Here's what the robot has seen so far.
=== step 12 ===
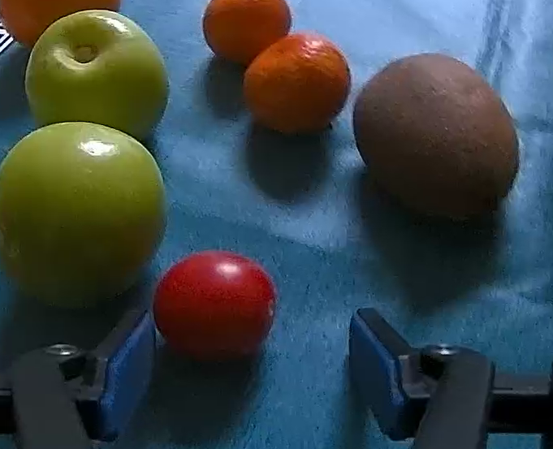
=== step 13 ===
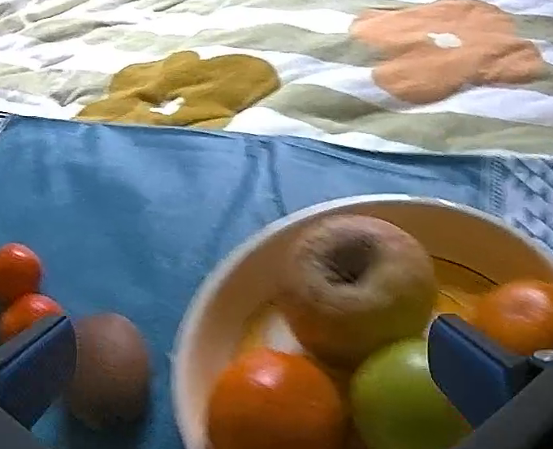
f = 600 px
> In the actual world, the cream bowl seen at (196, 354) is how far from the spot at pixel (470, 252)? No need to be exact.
16 centimetres
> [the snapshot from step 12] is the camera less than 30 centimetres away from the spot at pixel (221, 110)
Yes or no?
yes
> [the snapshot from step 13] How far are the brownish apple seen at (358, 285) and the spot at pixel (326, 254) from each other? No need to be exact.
2 centimetres
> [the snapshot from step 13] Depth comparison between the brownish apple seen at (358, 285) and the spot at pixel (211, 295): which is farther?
the spot at pixel (211, 295)
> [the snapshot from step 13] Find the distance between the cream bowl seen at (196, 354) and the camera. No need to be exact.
28 centimetres
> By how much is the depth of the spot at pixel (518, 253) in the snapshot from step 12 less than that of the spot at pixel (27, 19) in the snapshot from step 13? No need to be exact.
87 centimetres
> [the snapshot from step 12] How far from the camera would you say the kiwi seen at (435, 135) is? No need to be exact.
18 centimetres
